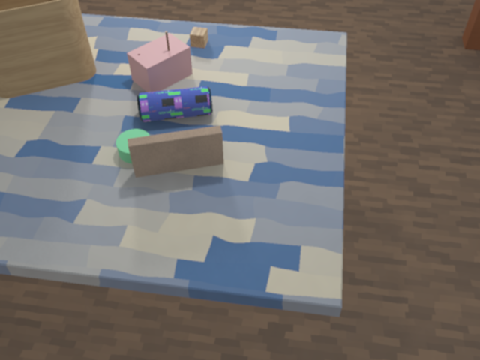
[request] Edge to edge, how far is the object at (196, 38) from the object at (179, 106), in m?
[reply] 0.178 m
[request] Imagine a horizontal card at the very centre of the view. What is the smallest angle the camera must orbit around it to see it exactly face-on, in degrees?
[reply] 41 deg
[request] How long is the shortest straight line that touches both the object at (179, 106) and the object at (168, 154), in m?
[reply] 0.096 m
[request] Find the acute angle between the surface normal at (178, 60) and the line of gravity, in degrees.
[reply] 90 deg
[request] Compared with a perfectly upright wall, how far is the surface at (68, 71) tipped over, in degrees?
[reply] 0 deg
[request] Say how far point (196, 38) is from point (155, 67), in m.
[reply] 0.165 m
